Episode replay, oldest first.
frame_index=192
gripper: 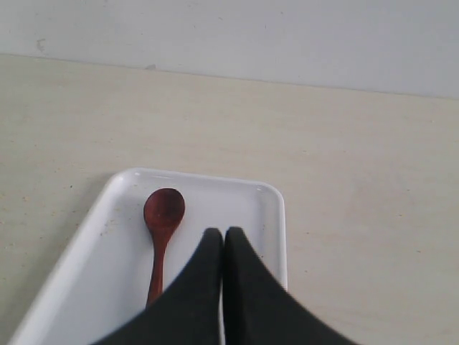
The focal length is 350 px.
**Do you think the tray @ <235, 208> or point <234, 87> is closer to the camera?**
the tray @ <235, 208>

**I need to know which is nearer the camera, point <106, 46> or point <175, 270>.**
point <175, 270>

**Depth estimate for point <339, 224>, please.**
approx. 37.4 cm

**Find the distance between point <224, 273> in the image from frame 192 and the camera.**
approx. 9.1 cm

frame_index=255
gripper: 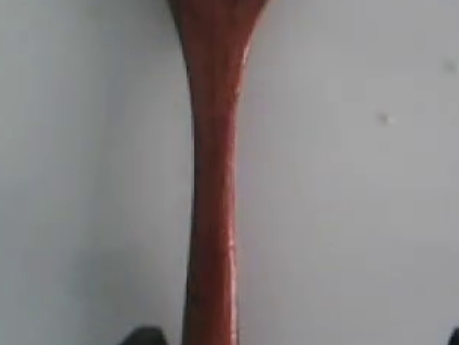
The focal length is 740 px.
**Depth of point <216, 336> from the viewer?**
approx. 15.0 cm

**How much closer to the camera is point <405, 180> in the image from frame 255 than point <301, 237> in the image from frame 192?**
19.3 cm

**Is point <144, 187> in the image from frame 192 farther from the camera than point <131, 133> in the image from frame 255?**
yes

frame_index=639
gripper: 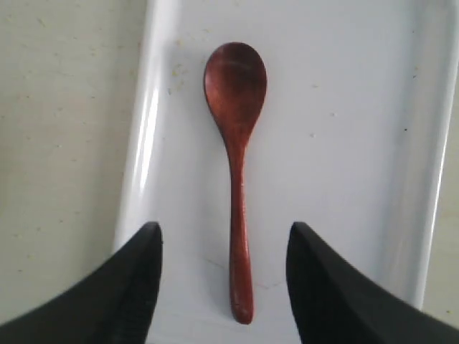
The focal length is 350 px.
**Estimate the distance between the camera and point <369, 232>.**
approx. 23.3 cm

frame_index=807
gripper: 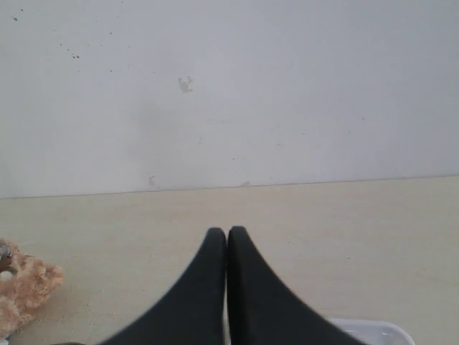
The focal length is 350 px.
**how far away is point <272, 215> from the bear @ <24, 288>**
approx. 38.5 cm

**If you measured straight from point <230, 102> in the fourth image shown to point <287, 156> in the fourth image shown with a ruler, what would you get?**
approx. 14.9 cm

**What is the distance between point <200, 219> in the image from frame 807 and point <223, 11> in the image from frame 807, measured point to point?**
approx. 36.6 cm

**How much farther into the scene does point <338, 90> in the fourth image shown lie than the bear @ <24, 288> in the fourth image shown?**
approx. 15.4 cm

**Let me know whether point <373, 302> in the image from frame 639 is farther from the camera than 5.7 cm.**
yes

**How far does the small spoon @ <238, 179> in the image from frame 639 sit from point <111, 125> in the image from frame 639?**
approx. 9.9 cm

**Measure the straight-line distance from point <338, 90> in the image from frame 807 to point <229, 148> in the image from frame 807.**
approx. 23.0 cm

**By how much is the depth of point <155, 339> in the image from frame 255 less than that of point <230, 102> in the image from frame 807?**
53.6 cm

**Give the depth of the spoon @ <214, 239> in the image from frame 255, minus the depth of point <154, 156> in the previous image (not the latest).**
-9.6 cm

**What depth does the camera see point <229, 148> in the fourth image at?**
approx. 70.0 cm

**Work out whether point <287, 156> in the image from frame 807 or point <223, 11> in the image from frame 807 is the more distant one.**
point <287, 156> in the image from frame 807

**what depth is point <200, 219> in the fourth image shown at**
approx. 66.6 cm

